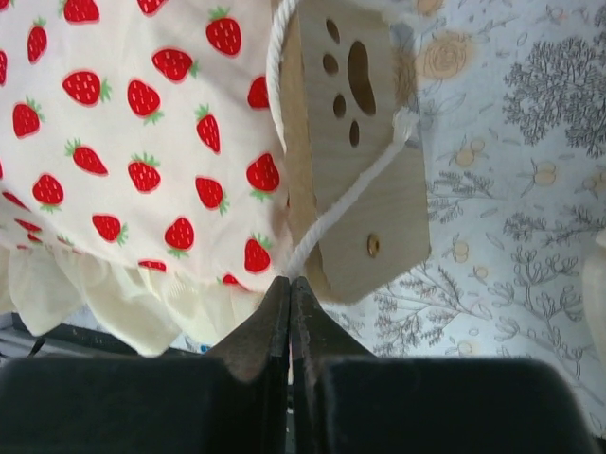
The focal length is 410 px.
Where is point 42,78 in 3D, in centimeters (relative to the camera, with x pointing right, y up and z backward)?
(-12.1, 6.9, -18.5)

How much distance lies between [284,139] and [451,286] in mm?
175

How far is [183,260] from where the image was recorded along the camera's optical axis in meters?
0.21

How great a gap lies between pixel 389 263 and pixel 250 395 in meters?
0.18

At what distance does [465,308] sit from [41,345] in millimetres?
662

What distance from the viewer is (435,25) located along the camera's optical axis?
270 millimetres

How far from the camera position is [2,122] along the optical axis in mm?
199

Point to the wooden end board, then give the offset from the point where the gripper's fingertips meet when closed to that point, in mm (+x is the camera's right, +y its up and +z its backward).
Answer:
(390,222), offset (52, 22, -76)

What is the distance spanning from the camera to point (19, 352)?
68.4cm

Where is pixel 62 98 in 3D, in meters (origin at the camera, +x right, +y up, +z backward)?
(-0.112, 0.059, -0.186)

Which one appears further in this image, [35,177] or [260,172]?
[35,177]

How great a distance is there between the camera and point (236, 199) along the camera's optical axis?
0.18 m

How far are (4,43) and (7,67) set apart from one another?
0.45 inches

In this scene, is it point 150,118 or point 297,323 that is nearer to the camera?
point 297,323

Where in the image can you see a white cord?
[347, 198]

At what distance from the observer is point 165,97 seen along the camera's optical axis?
7.17 inches

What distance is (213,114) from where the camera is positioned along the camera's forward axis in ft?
0.57

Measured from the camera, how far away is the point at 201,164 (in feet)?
0.62

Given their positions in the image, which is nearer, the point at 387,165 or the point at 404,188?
the point at 387,165
